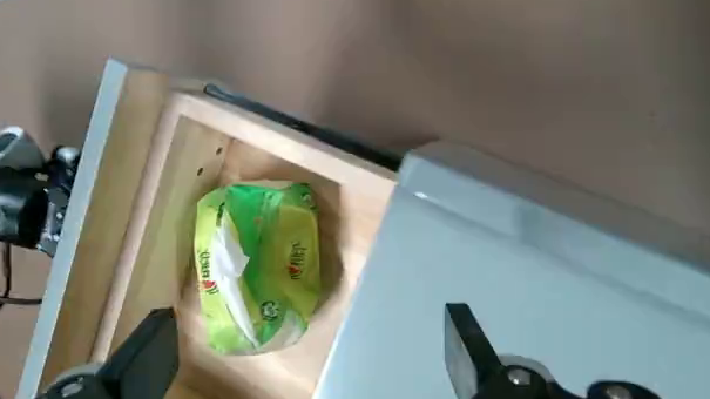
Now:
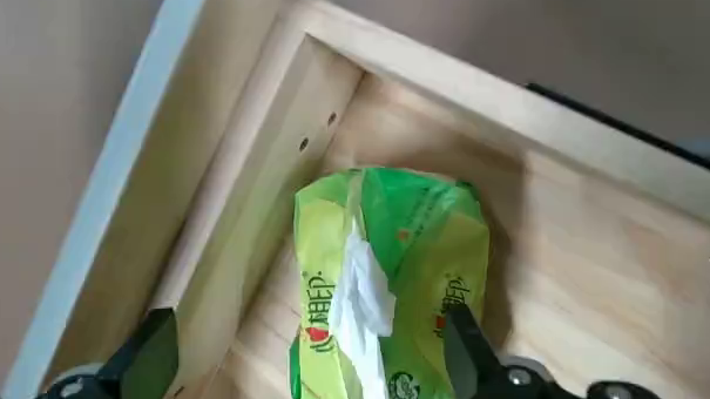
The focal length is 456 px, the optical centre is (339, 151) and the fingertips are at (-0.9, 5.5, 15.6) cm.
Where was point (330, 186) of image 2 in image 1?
[211, 198]
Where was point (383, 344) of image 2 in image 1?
[251, 286]
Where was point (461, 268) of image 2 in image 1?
[299, 236]
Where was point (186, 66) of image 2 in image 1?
[109, 149]
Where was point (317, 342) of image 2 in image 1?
[208, 288]
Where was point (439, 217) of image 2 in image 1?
[274, 209]
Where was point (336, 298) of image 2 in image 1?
[211, 262]
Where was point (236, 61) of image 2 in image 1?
[142, 133]
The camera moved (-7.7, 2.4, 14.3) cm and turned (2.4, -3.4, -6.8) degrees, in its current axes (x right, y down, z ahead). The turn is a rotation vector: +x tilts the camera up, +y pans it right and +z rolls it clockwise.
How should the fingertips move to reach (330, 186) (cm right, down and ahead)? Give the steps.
Match in image 1: (211, 198)
Lens distortion: small
With the camera's turn undone = (211, 198) rotated by (-2.4, 3.4, 6.8) degrees = (233, 203)
Shift in x = 233 − 330 = -97 px
Pixels from centre = 233 − 339 = -106 px
Depth = (focal length × move right − pixels from centre × move ahead) ÷ shift = (456 × (-7.7) − (-106) × 14.3) ÷ (-97) = (-3511.2 − (-1515.8)) ÷ (-97) = -1995.4 ÷ (-97) = 20.6 cm
Right of the camera = (x − centre x) × depth ÷ focal length = (330 − 339) × 20.6 ÷ 456 = -0.4 cm
Down from the camera = (y − centre y) × depth ÷ focal length = (186 − 151) × 20.6 ÷ 456 = 1.6 cm
Offset = (right, down, depth) − fingertips = (-0.4, 1.6, 20.6) − (-0.9, 5.5, 15.6) = (0.5, -3.9, 5.0) cm
Between the fingers? no
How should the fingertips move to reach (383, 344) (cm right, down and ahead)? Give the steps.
Match in image 1: (251, 286)
Lens distortion: small
With the camera's turn undone = (251, 286) rotated by (-2.4, 3.4, 6.8) degrees = (261, 296)
Shift in x = 261 − 383 = -122 px
Pixels from centre = 261 − 339 = -78 px
Depth = (focal length × move right − pixels from centre × move ahead) ÷ shift = (456 × (-7.7) − (-78) × 14.3) ÷ (-122) = (-3511.2 − (-1115.4)) ÷ (-122) = -2395.8 ÷ (-122) = 19.6 cm
Right of the camera = (x − centre x) × depth ÷ focal length = (383 − 339) × 19.6 ÷ 456 = 1.9 cm
Down from the camera = (y − centre y) × depth ÷ focal length = (344 − 151) × 19.6 ÷ 456 = 8.3 cm
Offset = (right, down, depth) − fingertips = (1.9, 8.3, 19.6) − (-0.9, 5.5, 15.6) = (2.8, 2.8, 4.0) cm
Between the fingers? no
